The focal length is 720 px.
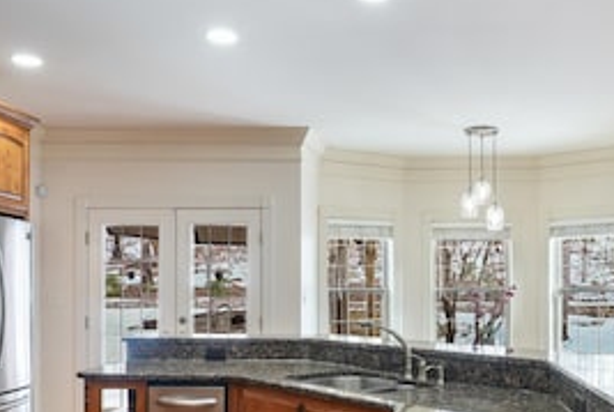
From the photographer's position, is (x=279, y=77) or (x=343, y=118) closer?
(x=279, y=77)

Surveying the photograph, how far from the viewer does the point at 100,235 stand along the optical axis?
6.32 metres

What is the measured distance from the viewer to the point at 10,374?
440cm

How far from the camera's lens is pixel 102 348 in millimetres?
6189

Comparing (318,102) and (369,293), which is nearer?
(318,102)

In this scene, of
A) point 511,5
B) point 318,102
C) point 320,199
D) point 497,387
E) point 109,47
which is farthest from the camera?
point 320,199

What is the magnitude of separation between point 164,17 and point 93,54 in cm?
79

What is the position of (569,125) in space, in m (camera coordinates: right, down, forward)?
(2.16, -0.66, 5.77)

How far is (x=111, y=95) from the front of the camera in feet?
17.7

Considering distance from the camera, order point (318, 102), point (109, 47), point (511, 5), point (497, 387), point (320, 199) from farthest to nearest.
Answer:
point (320, 199) > point (318, 102) > point (109, 47) > point (511, 5) > point (497, 387)

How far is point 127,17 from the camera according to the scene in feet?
12.9

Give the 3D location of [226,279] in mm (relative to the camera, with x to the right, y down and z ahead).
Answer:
(-650, 633, 6176)

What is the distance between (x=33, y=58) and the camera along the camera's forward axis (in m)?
4.67

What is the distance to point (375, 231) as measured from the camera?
7.20 meters

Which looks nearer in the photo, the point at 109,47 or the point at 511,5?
the point at 511,5

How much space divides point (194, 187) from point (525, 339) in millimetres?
3531

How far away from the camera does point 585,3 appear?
3.42 meters

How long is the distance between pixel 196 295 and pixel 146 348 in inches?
73.4

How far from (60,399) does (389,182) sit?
3567 millimetres

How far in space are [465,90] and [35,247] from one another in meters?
3.72

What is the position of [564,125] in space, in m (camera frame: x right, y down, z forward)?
(2.12, -0.66, 5.78)

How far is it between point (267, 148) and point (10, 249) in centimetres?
232

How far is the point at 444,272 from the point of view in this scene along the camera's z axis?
7237 millimetres
